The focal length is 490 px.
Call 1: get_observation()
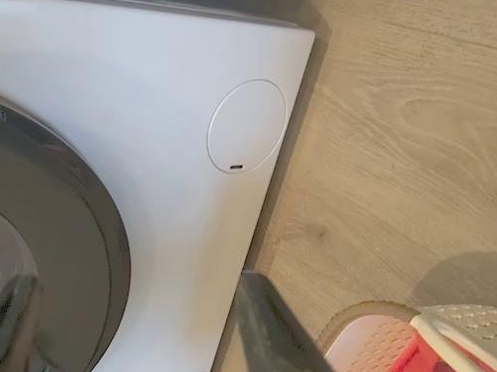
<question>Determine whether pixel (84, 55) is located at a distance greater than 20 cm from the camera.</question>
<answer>yes</answer>
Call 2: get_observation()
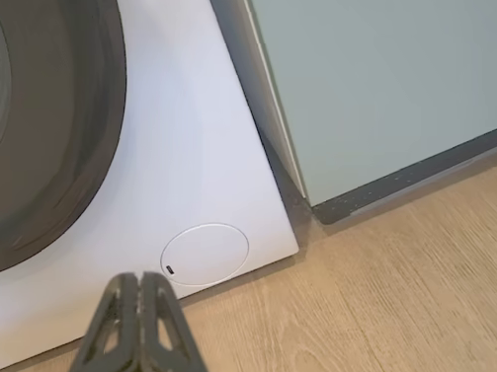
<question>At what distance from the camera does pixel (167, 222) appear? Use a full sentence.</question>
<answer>Seen from the camera, pixel (167, 222) lies at a depth of 57.0 cm.</answer>
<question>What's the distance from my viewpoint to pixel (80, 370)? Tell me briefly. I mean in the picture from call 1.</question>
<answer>The z-distance from the camera to pixel (80, 370) is 57.6 cm.</answer>
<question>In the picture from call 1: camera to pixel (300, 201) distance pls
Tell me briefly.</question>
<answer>Pixel (300, 201) appears at a camera distance of 66.9 cm.</answer>
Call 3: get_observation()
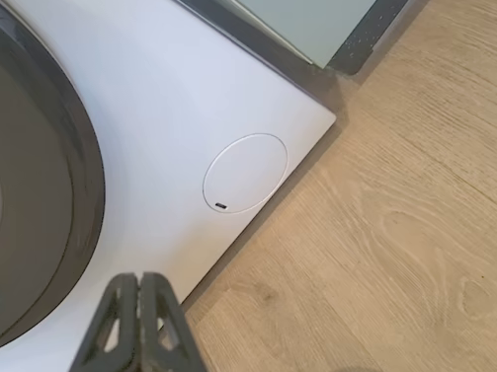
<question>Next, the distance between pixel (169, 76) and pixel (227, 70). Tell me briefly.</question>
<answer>The straight-line distance between pixel (169, 76) and pixel (227, 70) is 6.5 cm.</answer>
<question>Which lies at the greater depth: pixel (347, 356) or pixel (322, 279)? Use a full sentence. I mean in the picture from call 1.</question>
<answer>Of the two, pixel (347, 356) and pixel (322, 279), the farther is pixel (322, 279).</answer>
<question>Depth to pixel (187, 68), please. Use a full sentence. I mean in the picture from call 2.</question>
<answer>The distance from the camera to pixel (187, 68) comes out to 46.6 cm.</answer>
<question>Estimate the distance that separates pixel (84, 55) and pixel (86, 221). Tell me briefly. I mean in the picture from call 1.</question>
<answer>Pixel (84, 55) and pixel (86, 221) sit about 16.6 cm from each other.</answer>
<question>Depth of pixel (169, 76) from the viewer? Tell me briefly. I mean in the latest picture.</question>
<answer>Along the camera's viewing axis, pixel (169, 76) is 48.8 cm out.</answer>
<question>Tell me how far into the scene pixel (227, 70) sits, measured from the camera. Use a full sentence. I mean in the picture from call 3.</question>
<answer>The distance from the camera to pixel (227, 70) comes out to 52.0 cm.</answer>
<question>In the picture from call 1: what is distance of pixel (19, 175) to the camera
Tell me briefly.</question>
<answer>The z-distance from the camera to pixel (19, 175) is 42.7 cm.</answer>
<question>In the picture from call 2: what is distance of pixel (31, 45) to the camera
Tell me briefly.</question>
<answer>Pixel (31, 45) appears at a camera distance of 38.1 cm.</answer>
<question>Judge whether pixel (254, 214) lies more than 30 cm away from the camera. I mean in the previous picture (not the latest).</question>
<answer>yes</answer>
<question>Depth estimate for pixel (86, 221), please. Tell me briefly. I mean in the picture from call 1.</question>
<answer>The depth of pixel (86, 221) is 48.2 cm.</answer>
